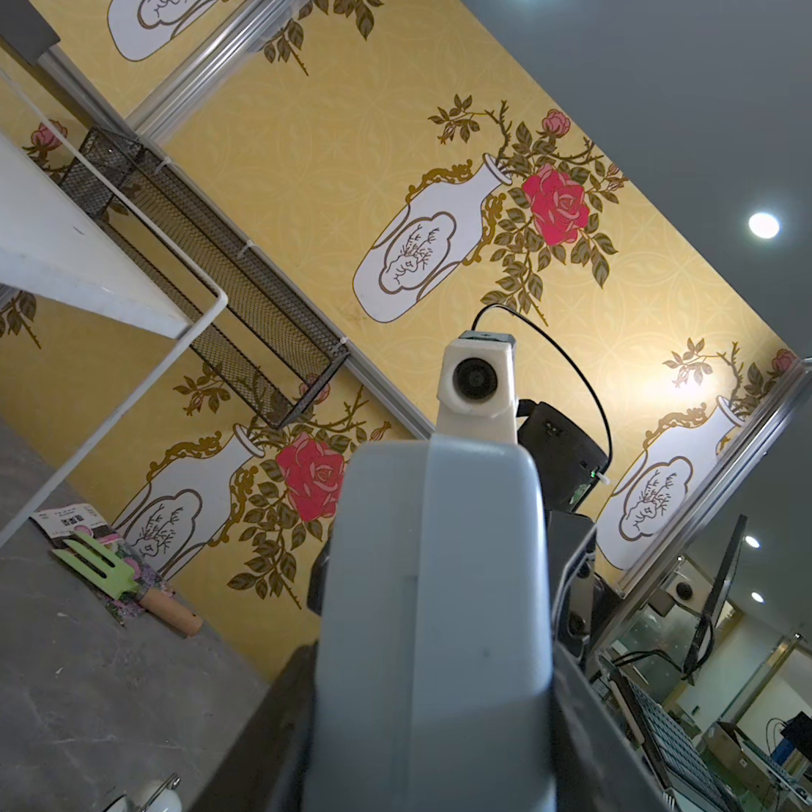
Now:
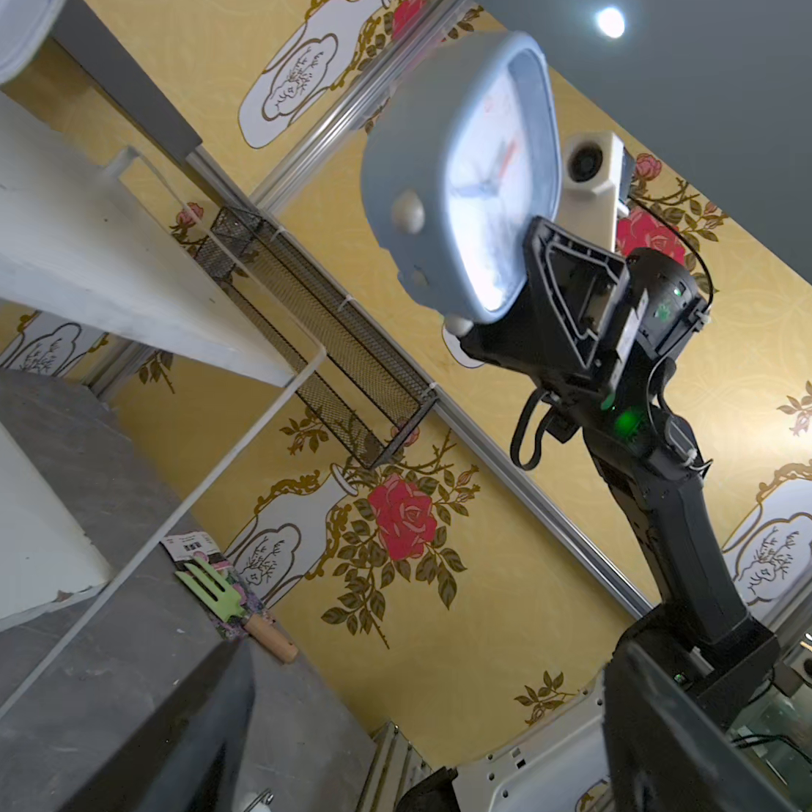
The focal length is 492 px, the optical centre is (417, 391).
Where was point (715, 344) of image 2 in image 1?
[613, 302]
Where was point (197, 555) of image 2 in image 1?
[79, 530]
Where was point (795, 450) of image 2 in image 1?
[676, 401]
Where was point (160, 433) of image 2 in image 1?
[26, 394]
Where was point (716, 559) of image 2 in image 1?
moved
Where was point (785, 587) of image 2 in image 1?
[664, 522]
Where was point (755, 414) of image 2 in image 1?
[645, 368]
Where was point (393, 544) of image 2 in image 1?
[303, 505]
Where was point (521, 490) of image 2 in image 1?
hidden
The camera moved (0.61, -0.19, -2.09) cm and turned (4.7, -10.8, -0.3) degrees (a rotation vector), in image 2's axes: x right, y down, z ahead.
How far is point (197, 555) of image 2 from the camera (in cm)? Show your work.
In image 1: (79, 530)
Lens distortion: small, but non-square pixels can throw off triangulation
Depth ≈ 69.8 cm
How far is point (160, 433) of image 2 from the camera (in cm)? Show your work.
In image 1: (26, 394)
Lens distortion: small
Corrected for the turn = (26, 394) rotated by (-4.7, 10.8, 0.3) degrees = (158, 430)
Disparity in y = 430 - 433 = -3 px, too small to triangulate
Depth ≈ 87.7 cm
